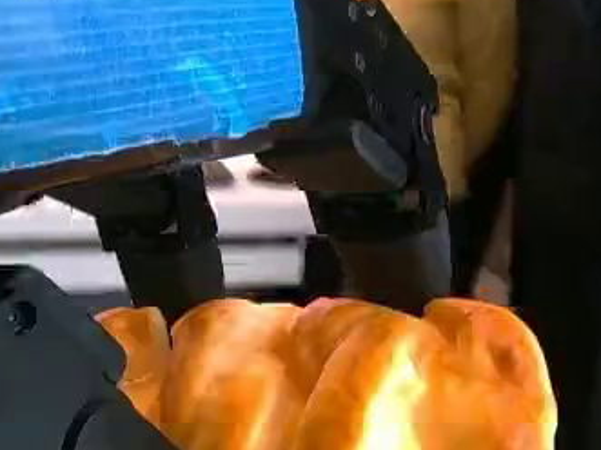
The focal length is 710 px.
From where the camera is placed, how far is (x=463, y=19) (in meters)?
1.174

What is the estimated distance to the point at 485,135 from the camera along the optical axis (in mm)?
1244

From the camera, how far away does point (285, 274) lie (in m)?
1.031

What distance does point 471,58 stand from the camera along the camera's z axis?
1.197m

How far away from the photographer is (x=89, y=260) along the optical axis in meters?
0.947

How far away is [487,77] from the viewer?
120.5 cm

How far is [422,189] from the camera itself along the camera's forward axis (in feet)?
0.443

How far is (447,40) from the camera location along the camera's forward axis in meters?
1.195

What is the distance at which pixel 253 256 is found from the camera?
1010 mm
